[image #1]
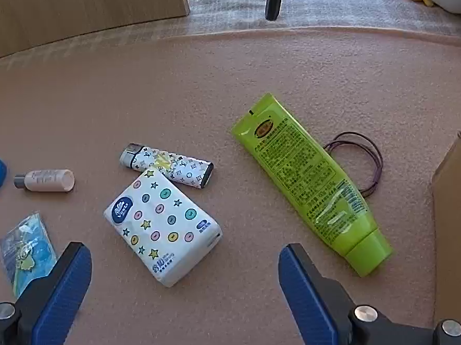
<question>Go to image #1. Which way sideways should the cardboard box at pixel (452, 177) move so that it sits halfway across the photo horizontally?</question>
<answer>Left.</answer>
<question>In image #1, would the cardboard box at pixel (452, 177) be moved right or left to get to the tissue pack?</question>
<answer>Left.</answer>
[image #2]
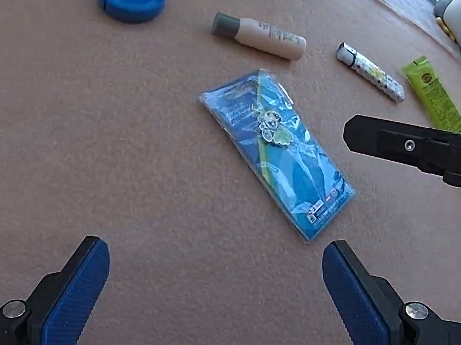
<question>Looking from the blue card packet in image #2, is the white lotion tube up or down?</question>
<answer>Up.</answer>
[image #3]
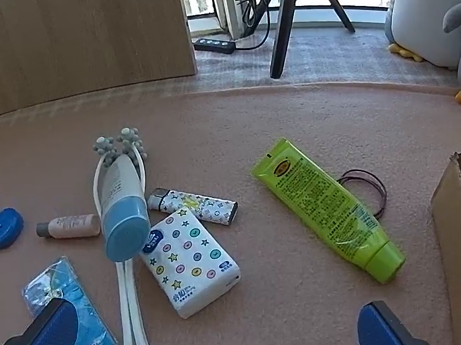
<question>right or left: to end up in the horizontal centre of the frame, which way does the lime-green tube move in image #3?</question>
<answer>Left.</answer>
